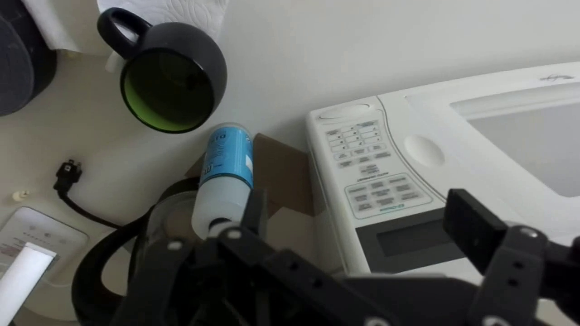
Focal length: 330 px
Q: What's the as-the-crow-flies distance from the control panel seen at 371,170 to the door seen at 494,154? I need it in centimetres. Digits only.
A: 12.7
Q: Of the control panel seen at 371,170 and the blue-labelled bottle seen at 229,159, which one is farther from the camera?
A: blue-labelled bottle
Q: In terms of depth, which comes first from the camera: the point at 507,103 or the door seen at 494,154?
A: door seen at 494,154
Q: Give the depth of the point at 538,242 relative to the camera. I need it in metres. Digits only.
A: 0.109
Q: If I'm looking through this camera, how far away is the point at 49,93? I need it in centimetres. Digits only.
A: 42.4
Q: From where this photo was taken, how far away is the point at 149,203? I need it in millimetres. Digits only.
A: 537
